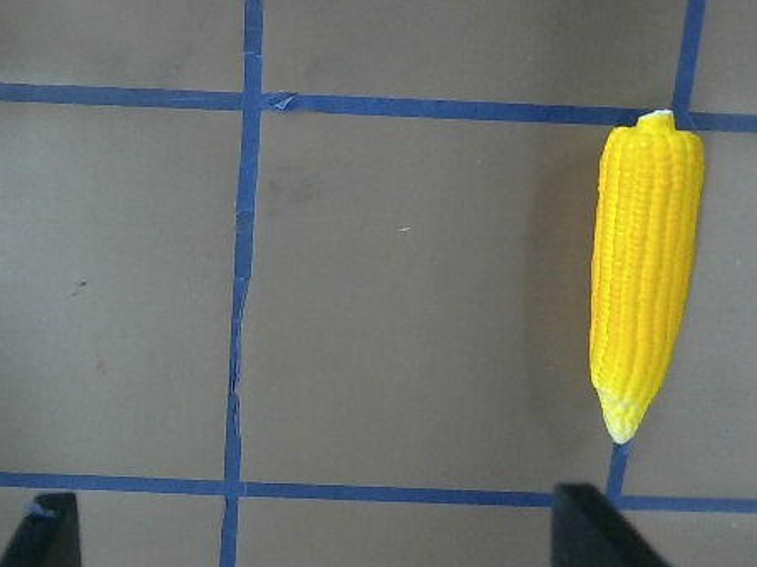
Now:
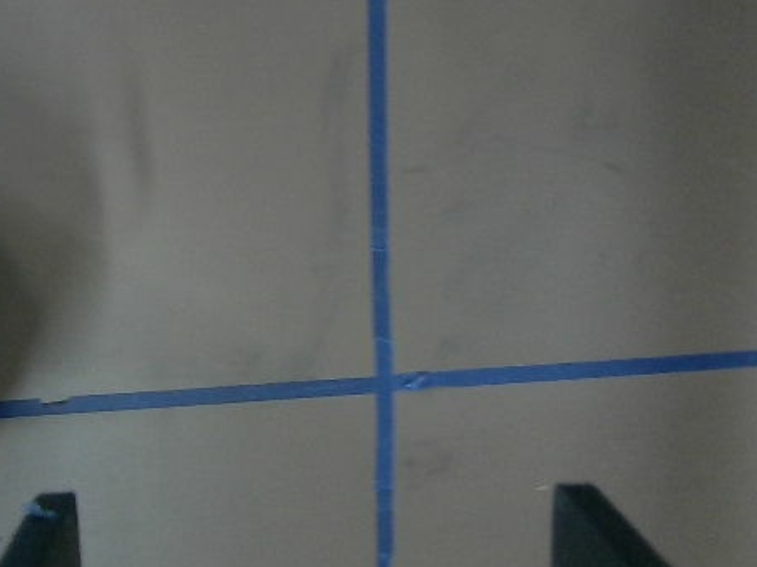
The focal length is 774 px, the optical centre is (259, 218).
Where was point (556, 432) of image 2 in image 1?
[424, 172]
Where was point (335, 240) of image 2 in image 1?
out of view
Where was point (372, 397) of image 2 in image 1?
[239, 114]
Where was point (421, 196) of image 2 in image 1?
out of view
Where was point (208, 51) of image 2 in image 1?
out of view
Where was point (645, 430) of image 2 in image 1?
[516, 181]
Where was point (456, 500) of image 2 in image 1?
[315, 232]
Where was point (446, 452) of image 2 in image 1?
[309, 181]
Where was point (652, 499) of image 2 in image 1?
[516, 254]
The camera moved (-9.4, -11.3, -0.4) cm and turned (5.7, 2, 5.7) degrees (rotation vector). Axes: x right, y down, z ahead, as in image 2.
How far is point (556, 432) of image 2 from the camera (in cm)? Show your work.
Match in image 1: (424, 172)
Lens distortion: small
Corrected for the turn = (424, 172) rotated by (-5.7, -2, -5.7) degrees = (394, 234)
Shift in y = 234 - 432 = -198 px
Pixels from centre = 234 - 218 = 16 px
Depth = (focal length * move down - pixels from centre * move ahead) / shift = (774 * (-11.3) - 16 * (-0.4)) / (-198) = (-8746.2 - (-6.4)) / (-198) = -8739.8 / (-198) = 44.1 cm
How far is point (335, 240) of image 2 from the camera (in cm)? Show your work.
Match in image 1: out of view, so can't triangulate
Depth ≈ 42.1 cm
